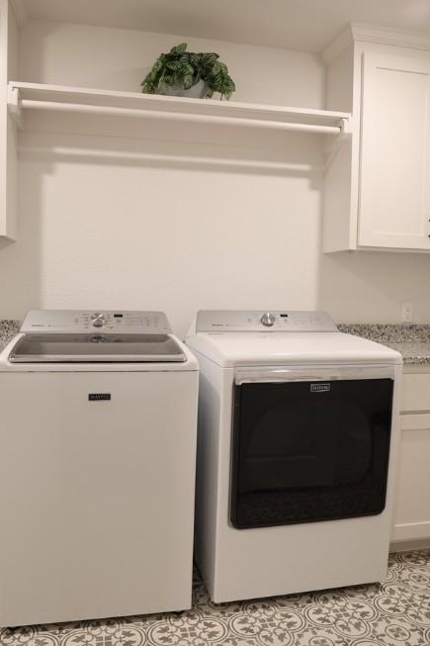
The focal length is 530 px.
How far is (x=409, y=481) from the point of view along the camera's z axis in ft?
7.32

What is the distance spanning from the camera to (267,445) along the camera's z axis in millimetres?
1838

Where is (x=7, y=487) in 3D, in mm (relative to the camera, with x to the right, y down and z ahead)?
(-667, 527, 1677)

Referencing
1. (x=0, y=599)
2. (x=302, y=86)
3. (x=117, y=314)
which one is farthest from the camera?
(x=302, y=86)

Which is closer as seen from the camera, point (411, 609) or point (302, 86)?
point (411, 609)

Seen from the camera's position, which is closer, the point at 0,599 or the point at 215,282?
the point at 0,599

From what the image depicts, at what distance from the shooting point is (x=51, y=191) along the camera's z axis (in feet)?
7.58

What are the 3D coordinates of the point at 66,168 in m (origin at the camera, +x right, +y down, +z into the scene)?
(-0.66, -0.68, 2.31)

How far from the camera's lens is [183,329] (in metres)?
2.48

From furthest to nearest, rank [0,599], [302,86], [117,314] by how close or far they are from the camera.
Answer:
1. [302,86]
2. [117,314]
3. [0,599]

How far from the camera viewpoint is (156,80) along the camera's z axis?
7.07 ft

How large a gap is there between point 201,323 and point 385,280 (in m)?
1.04

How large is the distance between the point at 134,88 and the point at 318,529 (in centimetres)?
200

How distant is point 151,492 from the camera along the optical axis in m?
1.78

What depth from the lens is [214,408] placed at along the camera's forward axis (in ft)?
6.13

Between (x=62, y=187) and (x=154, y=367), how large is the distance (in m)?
1.07

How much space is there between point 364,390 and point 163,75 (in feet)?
4.85

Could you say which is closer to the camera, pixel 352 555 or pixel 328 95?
pixel 352 555

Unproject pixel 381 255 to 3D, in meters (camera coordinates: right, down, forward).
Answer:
(0.84, -0.34, 2.67)

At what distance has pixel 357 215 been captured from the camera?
7.66 feet

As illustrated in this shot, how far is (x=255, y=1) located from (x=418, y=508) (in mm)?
2193

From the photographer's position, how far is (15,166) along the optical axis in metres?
2.21

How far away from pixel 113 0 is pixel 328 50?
40.2 inches
